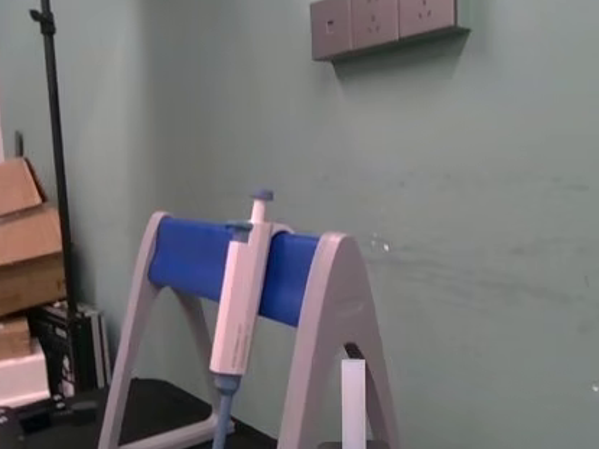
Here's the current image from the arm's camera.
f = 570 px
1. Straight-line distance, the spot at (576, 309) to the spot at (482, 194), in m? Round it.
Roughly 0.18 m.
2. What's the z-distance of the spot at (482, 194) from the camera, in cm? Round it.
I'd say 72 cm.
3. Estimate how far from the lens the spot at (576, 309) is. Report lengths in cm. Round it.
Close to 64 cm.
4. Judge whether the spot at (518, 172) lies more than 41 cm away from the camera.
Yep
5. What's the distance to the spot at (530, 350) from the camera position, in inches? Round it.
That's 27 in.
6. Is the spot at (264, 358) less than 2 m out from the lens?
Yep
